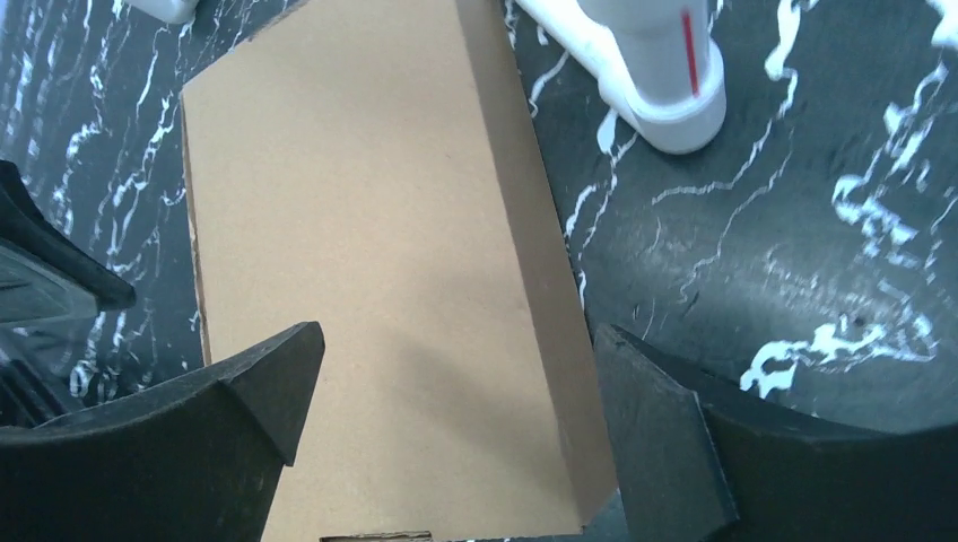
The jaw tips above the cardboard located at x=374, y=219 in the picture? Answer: no
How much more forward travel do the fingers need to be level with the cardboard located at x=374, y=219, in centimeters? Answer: 7.3 cm
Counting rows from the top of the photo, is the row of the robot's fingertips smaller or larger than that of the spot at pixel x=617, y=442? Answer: smaller
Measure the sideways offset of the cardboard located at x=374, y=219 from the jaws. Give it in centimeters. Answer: 3.7 cm left
